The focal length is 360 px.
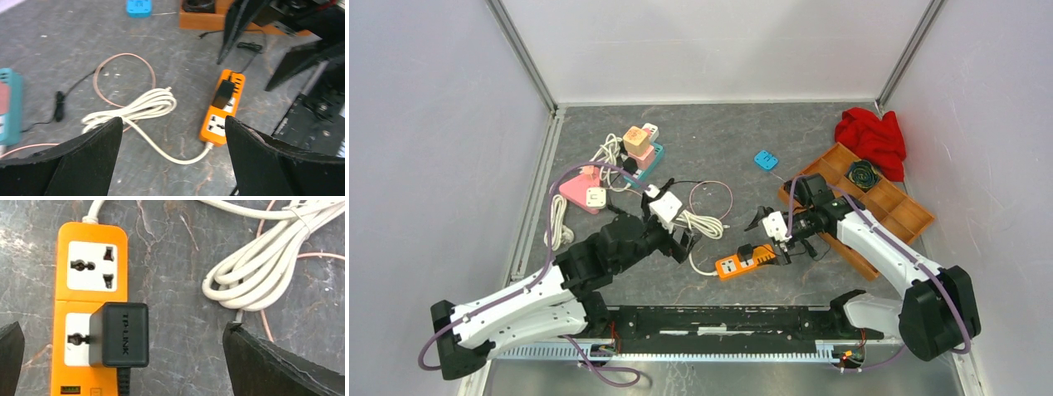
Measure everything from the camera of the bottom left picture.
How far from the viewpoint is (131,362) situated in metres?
0.19

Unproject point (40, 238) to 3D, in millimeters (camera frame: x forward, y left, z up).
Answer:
(263, 100, 45)

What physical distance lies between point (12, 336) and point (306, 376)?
97mm

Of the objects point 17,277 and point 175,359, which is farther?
point 175,359

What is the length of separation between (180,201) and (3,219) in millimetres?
146

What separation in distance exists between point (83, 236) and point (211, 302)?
0.12m

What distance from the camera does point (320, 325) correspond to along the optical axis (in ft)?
1.11

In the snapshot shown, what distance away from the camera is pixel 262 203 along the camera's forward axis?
34.4cm

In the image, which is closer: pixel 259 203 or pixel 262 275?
pixel 262 275

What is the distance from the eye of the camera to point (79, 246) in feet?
0.79

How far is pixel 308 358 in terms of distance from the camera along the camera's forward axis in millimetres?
328

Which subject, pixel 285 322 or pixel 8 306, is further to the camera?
pixel 285 322

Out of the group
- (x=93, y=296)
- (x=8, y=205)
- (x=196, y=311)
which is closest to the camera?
(x=93, y=296)

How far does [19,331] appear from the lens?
13.7 centimetres

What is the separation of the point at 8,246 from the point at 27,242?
14mm

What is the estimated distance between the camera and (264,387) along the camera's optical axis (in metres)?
0.11

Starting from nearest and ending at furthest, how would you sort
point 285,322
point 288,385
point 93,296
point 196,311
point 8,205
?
point 288,385 < point 93,296 < point 8,205 < point 196,311 < point 285,322

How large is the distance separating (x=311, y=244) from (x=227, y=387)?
0.519 feet

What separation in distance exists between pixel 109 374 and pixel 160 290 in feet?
0.28

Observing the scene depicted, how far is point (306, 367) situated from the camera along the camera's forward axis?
3.98 inches

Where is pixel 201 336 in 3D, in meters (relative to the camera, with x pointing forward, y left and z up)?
(0.296, -0.022, -0.031)

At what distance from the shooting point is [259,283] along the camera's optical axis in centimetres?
27.5

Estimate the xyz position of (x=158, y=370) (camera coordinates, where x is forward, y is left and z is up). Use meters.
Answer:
(0.278, 0.012, -0.055)
